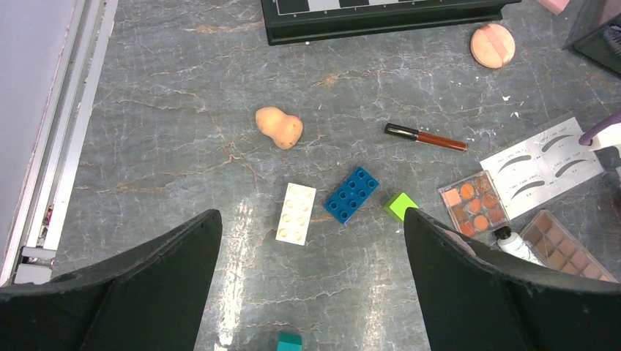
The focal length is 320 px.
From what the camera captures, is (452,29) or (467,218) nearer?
(467,218)

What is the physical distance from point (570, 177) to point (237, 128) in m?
0.423

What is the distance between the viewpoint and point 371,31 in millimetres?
397

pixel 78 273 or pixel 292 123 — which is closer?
pixel 78 273

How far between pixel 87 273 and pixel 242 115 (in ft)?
1.025

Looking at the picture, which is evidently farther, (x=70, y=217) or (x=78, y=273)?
(x=70, y=217)

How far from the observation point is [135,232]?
0.345 metres

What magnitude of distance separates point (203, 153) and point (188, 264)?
0.275m

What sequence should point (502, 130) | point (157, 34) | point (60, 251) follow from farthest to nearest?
point (502, 130) → point (157, 34) → point (60, 251)

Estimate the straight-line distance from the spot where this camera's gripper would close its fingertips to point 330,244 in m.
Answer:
0.223

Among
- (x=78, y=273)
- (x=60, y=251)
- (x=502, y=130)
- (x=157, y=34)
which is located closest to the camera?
(x=78, y=273)

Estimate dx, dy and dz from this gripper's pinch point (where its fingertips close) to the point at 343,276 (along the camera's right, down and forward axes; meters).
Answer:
(0.033, 0.095, 0.211)

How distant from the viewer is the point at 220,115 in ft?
1.216

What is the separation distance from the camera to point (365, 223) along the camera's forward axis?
1.214 ft

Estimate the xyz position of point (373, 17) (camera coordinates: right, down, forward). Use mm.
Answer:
(68, -187, 369)

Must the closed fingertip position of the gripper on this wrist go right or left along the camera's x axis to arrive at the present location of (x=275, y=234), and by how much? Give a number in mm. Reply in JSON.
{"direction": "left", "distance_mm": 43}

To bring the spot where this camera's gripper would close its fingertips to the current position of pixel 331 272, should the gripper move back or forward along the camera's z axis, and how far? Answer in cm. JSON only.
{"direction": "forward", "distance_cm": 21.0}

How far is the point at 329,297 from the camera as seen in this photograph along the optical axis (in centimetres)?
35.6

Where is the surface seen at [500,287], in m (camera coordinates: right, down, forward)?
(0.043, 0.026, 0.072)

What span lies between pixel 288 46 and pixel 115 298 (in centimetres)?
37.2

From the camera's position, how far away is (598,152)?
411 mm

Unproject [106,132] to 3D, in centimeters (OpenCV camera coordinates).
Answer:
(-23.7, -5.0, 35.6)

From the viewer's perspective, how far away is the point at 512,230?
1.265 ft

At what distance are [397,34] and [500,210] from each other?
10.09 inches

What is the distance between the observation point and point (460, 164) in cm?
39.1

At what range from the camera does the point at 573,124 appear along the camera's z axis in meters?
0.413

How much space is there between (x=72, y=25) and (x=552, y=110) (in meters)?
0.617
